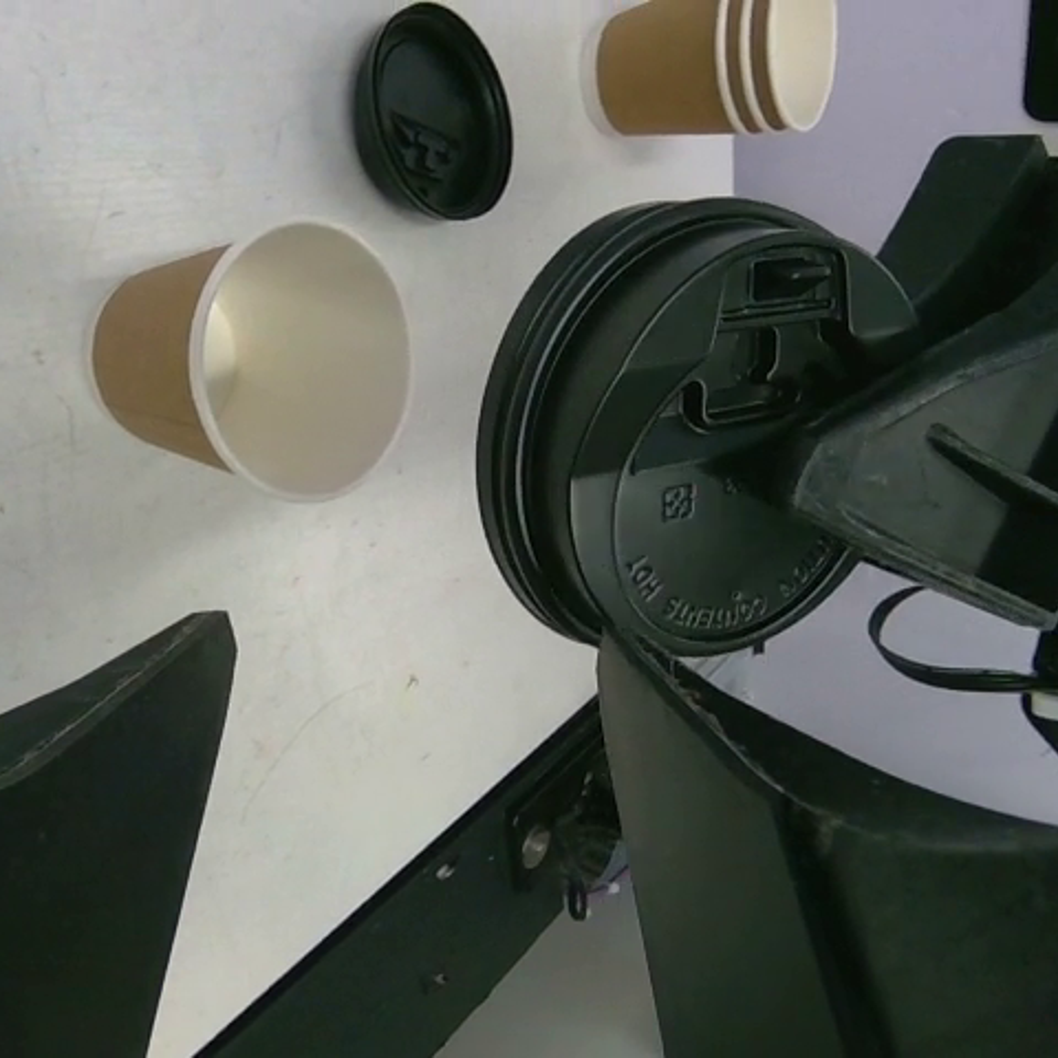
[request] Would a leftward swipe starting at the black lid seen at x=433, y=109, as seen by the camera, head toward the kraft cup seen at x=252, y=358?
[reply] yes
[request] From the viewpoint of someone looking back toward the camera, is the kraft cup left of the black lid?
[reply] no
